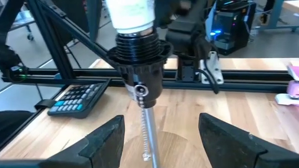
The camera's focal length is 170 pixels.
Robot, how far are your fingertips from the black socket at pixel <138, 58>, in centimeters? Roughly 5.5 centimeters.
